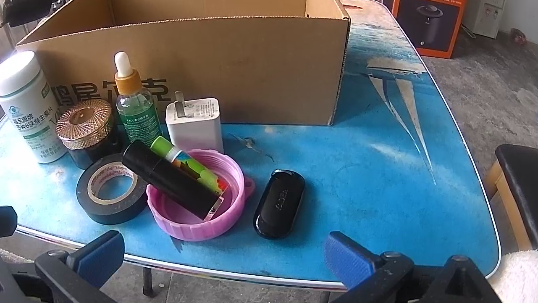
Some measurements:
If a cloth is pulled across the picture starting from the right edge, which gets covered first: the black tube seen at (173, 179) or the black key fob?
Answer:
the black key fob
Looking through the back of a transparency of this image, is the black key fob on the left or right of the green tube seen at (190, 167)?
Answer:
left
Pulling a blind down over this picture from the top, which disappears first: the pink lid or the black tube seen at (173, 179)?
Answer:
the black tube
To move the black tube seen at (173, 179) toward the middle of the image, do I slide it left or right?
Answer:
right
